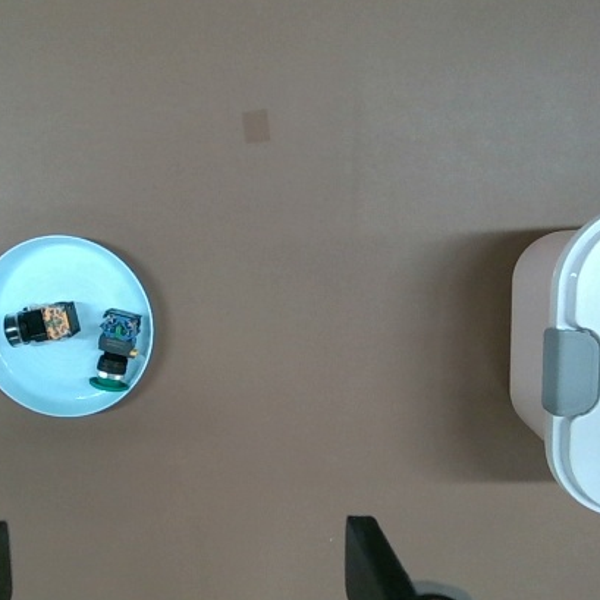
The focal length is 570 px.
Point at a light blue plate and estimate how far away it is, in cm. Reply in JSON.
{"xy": [37, 374], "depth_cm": 59.4}
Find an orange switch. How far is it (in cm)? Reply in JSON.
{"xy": [40, 326], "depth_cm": 56.2}
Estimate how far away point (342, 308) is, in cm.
56.6
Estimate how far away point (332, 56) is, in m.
0.530
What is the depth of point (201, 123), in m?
0.548
